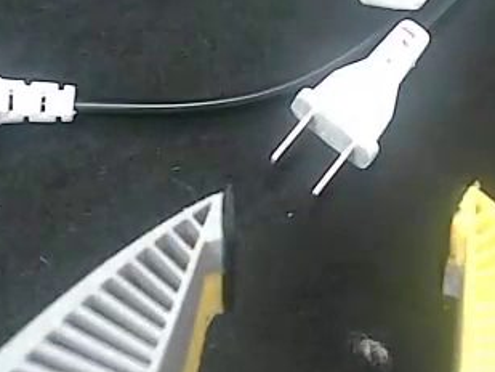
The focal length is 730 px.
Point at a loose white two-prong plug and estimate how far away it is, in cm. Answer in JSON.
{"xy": [346, 109], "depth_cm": 17.6}
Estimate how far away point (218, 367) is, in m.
0.16
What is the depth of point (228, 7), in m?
0.19
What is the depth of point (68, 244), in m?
0.17
